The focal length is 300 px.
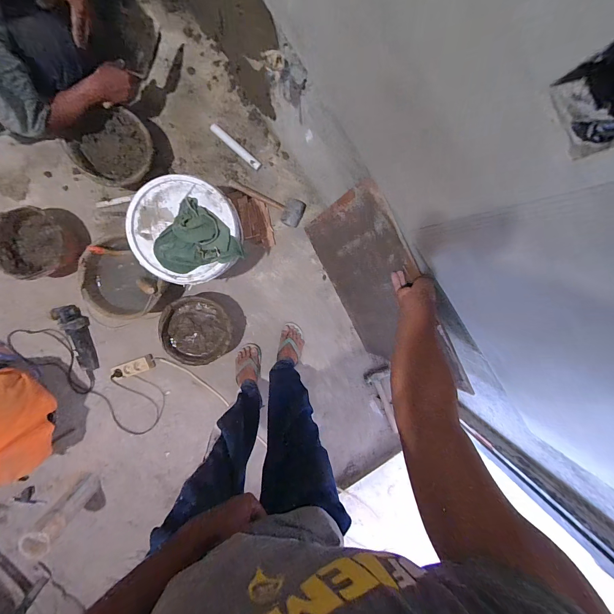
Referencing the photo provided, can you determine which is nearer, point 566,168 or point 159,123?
point 566,168

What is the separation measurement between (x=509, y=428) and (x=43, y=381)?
1.751 meters

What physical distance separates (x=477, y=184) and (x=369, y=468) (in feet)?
4.473

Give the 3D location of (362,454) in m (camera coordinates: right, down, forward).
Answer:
(0.262, 0.689, 1.414)

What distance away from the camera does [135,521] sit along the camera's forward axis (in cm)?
142.7

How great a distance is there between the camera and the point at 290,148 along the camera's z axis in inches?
45.31

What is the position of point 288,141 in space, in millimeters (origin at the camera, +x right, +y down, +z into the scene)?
(-68, -611, 1113)

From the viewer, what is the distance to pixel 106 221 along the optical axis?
1.168 metres

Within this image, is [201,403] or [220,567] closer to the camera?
[220,567]

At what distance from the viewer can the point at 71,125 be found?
37.76 inches

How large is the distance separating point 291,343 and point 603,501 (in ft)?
3.272

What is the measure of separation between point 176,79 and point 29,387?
1253 millimetres

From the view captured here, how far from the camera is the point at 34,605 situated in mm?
1314

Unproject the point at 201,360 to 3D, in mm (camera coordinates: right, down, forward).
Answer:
(-417, 212, 1190)

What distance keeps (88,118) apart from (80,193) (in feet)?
1.127

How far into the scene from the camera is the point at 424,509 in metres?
0.349

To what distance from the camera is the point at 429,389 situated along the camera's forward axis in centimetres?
46.5

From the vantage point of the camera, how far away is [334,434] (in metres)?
1.425

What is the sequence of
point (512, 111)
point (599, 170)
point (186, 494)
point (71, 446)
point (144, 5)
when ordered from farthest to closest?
point (71, 446) > point (144, 5) > point (186, 494) > point (512, 111) > point (599, 170)

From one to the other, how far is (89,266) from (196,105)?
0.736m

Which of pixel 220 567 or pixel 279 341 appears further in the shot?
pixel 279 341

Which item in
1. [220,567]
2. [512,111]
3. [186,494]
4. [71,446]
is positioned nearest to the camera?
[512,111]

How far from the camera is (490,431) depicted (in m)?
1.114
